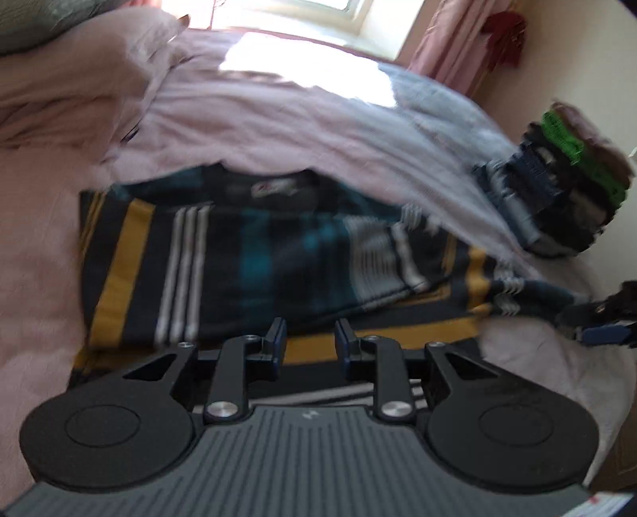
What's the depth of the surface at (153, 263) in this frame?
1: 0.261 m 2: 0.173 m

1

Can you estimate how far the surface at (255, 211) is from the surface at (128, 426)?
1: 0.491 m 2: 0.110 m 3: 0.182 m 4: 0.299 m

4

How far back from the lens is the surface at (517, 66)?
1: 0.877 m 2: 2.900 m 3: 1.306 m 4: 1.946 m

3

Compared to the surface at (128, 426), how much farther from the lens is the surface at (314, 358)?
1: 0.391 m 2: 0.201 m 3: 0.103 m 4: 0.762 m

2

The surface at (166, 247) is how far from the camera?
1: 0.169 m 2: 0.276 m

2

